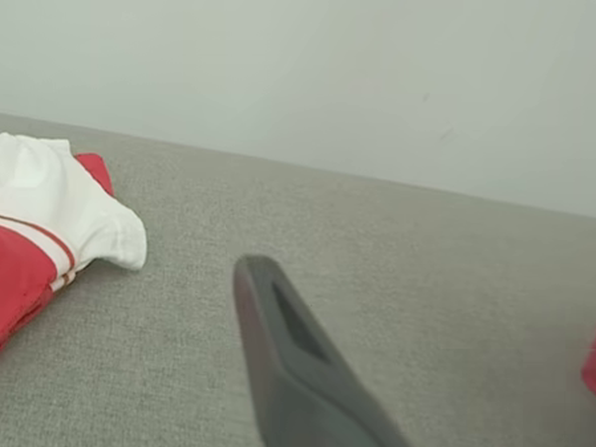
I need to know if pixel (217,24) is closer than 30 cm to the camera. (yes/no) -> No
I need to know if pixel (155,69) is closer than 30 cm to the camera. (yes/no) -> No
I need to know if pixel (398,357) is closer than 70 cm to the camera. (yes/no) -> Yes
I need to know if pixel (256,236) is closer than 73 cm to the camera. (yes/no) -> Yes
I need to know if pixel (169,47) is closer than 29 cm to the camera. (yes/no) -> No
